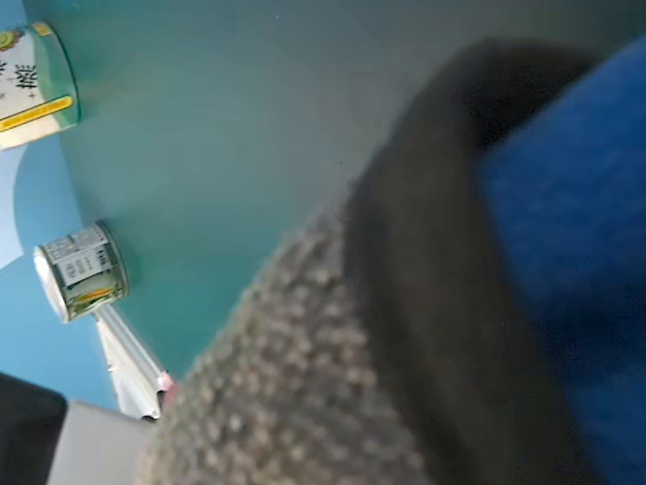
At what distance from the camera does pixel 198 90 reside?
27.5cm

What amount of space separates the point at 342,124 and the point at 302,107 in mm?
22

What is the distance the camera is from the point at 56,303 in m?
0.473

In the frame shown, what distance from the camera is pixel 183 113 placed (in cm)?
29.7

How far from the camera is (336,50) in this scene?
7.84 inches

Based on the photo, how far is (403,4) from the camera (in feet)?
0.573

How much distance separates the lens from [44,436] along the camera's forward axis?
84mm

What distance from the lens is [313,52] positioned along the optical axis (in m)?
0.207

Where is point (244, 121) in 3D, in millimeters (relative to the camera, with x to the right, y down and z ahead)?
(-36, -48, 254)

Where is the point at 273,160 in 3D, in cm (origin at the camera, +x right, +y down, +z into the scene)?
(-2.3, -3.2, 24.8)

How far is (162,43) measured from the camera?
0.288m

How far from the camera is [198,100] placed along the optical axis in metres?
0.279

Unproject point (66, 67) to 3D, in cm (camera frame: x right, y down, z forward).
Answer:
(-19.4, -12.3, 41.7)
